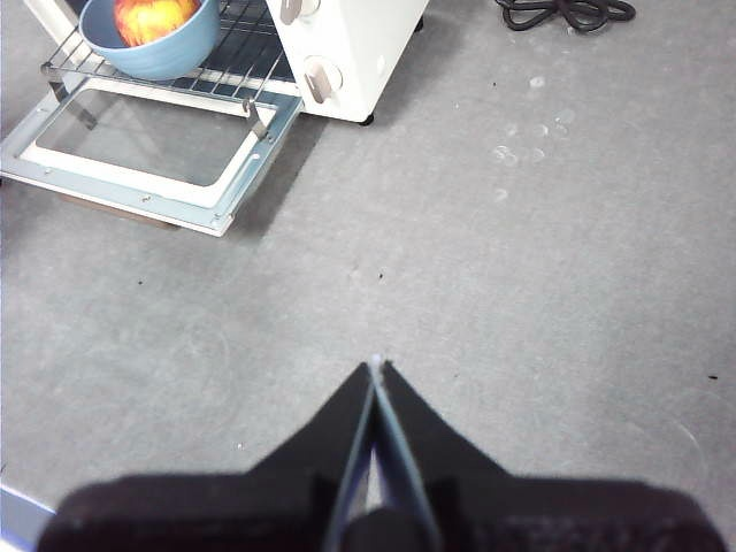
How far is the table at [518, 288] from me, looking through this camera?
41.2 cm
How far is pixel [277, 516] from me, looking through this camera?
5.2 cm
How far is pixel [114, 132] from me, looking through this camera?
58.3 cm
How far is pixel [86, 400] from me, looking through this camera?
42.2 cm
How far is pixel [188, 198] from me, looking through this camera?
45.4 cm
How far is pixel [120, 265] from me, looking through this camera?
48.7 cm
